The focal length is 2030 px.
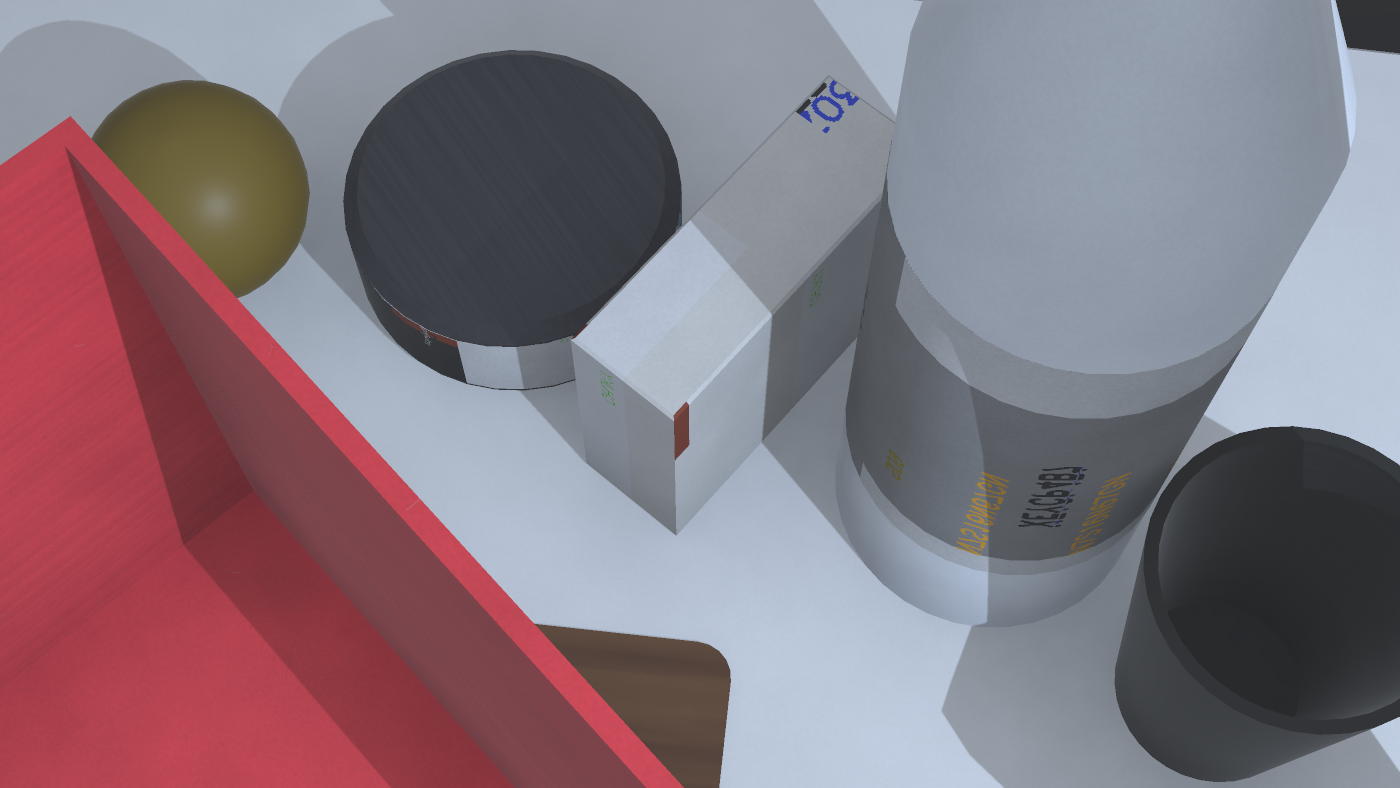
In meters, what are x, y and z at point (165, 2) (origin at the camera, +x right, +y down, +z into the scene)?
(-0.150, -0.110, 0.572)

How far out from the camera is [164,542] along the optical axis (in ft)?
1.621

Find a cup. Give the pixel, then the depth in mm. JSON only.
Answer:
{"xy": [1265, 605], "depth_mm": 489}

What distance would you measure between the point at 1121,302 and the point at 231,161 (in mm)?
243

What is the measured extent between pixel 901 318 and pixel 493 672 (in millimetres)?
102

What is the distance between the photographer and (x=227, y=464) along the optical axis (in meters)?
0.488

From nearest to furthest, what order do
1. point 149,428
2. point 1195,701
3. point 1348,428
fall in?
point 1195,701, point 149,428, point 1348,428

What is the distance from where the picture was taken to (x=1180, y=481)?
0.424m

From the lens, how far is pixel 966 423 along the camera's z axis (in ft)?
1.301

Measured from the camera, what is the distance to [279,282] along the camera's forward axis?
0.536 m

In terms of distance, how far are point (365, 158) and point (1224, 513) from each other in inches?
8.90

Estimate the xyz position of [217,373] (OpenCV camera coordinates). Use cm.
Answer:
(-9.5, -0.4, 40.1)

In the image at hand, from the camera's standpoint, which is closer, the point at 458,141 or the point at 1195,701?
the point at 1195,701

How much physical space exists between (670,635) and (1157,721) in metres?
0.118

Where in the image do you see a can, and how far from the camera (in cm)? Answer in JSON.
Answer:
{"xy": [507, 211], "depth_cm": 50.5}

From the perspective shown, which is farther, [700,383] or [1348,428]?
[1348,428]

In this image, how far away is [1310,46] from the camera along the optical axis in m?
0.309

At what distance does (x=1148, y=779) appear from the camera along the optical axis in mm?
483

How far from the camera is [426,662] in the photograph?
44.9cm
